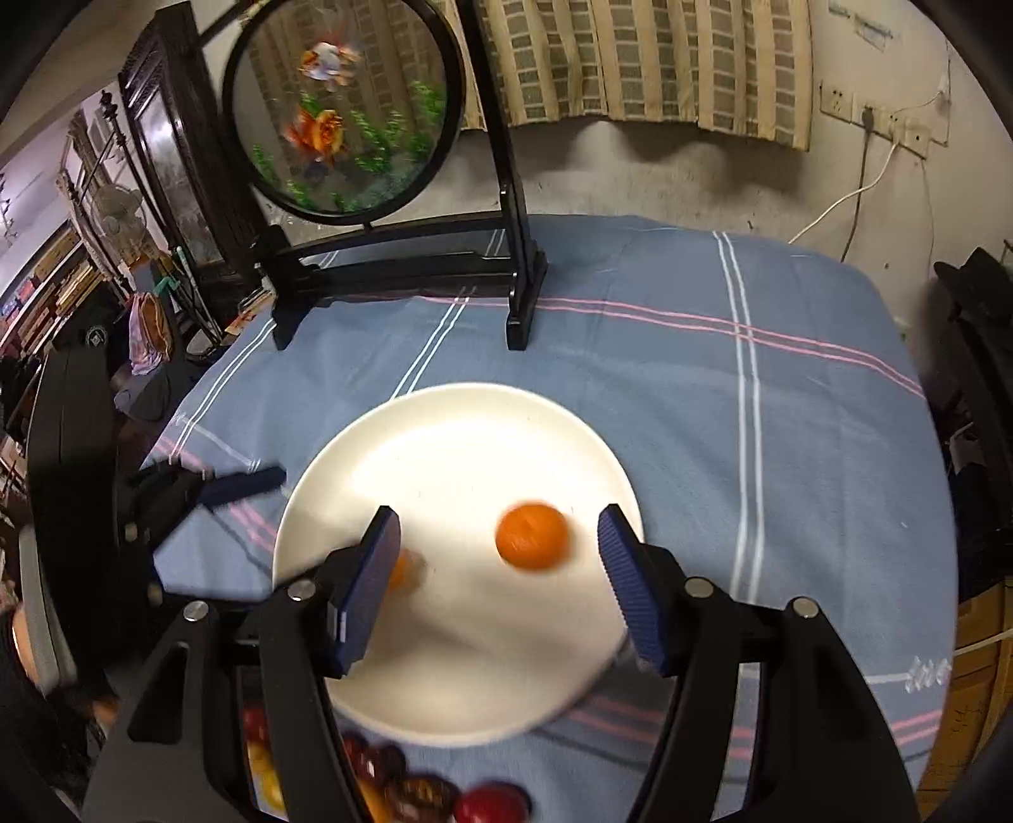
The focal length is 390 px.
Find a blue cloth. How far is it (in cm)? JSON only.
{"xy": [775, 447], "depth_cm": 23.7}
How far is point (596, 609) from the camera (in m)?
0.202
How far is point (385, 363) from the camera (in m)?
0.393
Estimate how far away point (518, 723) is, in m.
0.156
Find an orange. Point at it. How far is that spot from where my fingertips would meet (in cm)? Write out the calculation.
Where the fingertips would meet: at (504, 520), depth ≈ 12.9 cm
Orange: at (532, 535), depth ≈ 21.6 cm
Ahead = object depth - fingertip depth = 21.6 - 12.9 = 8.7 cm
Right of the fingertips ≈ 1.7 cm
Down from the fingertips ≈ 3.4 cm
Distance = √(ahead² + right² + down²) = √(8.7² + 1.7² + 3.4²) = 9.5 cm
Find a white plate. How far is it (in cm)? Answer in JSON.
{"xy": [473, 658], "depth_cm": 20.5}
